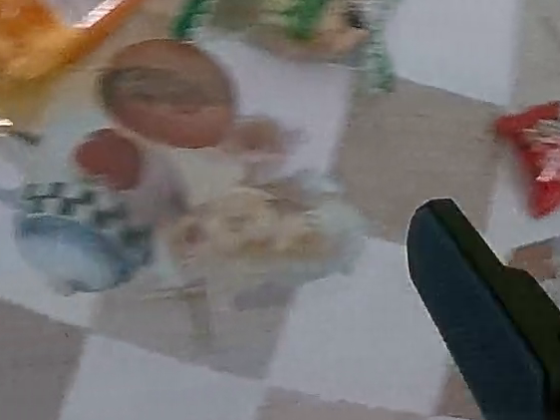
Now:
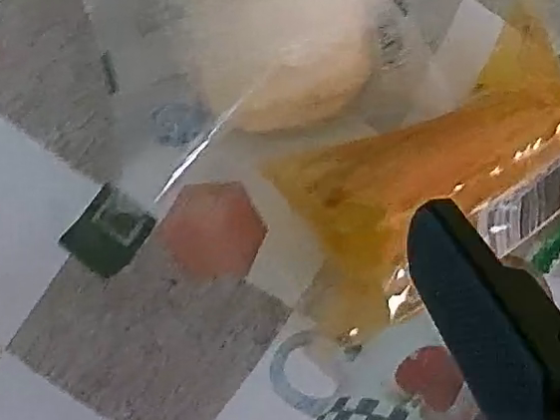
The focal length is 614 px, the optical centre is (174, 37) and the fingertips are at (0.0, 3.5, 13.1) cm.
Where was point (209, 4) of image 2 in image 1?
out of view
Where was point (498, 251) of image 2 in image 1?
[75, 22]
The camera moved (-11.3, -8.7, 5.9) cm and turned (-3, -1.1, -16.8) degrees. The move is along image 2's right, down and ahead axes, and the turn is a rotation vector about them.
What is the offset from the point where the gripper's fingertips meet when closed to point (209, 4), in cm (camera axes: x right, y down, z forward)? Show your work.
In image 1: out of view, so can't triangulate
Depth: about 16.1 cm
Right of the camera = (x - centre x) * depth / focal length = (209 - 174) * 16.1 / 614 = 0.9 cm
Down from the camera = (y - centre y) * depth / focal length = (4 - 37) * 16.1 / 614 = -0.9 cm
From the fingertips = (right, down, depth) - fingertips = (0.9, -0.9, 16.1) - (0.0, 3.5, 13.1) = (0.9, -4.4, 3.0) cm
Would closing now pinch that exact spot? no
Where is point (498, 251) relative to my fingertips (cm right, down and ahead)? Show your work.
In image 1: (75, 22)
Lens distortion: too large to triangulate
Depth: about 14.7 cm
Right of the camera: about 9.1 cm
Down from the camera: about 6.0 cm
From the fingertips = (right, down, depth) - fingertips = (9.1, 6.0, 14.7) - (0.0, 3.5, 13.1) = (9.1, 2.5, 1.6) cm
Would closing now pinch that exact spot? no
